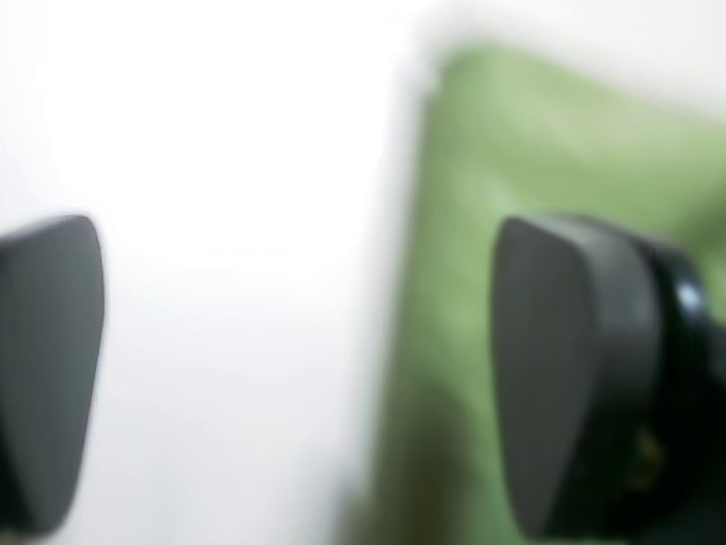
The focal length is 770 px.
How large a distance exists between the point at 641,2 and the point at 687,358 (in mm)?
151

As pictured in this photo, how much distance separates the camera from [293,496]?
5.85 inches

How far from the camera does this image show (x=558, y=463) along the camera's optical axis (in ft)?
0.282

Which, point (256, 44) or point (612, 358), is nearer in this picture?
point (612, 358)

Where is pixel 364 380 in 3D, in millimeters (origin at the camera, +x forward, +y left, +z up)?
(159, 0, -22)

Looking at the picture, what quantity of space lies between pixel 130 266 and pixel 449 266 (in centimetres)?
6.7

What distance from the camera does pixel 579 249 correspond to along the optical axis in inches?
3.33

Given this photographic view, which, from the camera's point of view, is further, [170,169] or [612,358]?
[170,169]

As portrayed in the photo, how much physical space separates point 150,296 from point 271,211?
31mm

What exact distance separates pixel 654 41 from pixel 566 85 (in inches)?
1.18

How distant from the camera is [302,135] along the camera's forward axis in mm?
168

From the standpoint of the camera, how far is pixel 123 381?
14.5 cm

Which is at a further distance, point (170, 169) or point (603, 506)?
point (170, 169)

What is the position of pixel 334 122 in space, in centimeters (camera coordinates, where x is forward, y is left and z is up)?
(17.1, 0.7, 3.3)

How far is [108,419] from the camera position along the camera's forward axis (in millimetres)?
142

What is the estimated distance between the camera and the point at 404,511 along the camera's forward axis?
154 mm

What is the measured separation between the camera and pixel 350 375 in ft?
0.519

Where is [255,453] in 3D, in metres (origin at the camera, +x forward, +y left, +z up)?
(0.149, 0.021, -0.036)

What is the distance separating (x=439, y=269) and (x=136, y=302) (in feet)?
0.212

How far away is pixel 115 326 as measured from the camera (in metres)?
0.147
